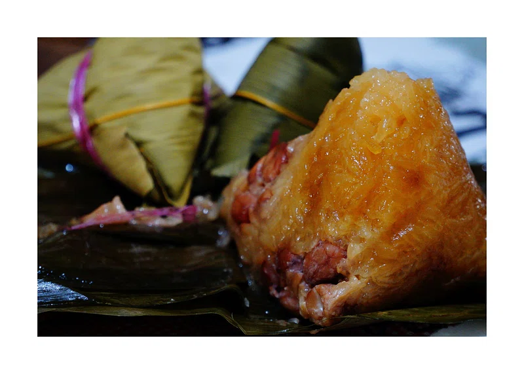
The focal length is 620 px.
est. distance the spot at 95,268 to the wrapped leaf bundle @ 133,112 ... 66 mm.
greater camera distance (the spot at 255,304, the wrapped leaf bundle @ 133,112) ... The wrapped leaf bundle @ 133,112.
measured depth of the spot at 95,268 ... 200 mm.
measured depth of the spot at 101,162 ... 238 mm.
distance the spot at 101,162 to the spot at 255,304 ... 87 mm.
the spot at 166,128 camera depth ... 238 mm.
